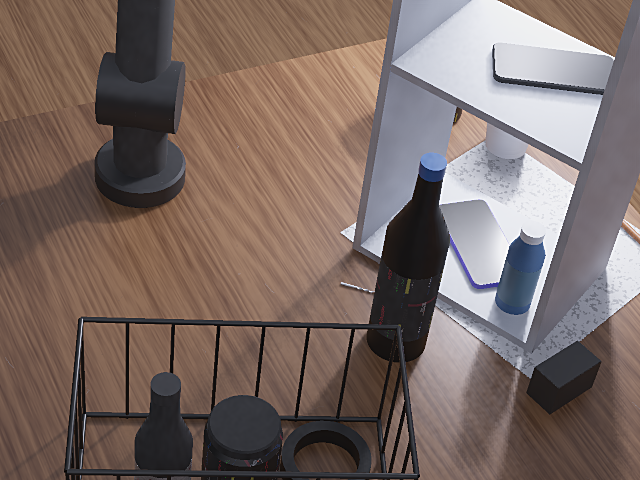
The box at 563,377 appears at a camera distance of 1.65 metres.
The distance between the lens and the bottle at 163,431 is 1.38 metres.
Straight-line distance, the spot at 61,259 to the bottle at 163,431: 0.46 metres.
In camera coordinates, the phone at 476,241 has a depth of 1.84 metres.
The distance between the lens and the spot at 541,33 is 1.69 metres.
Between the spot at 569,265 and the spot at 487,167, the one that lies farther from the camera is the spot at 487,167.
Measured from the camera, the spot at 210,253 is 1.81 metres away.
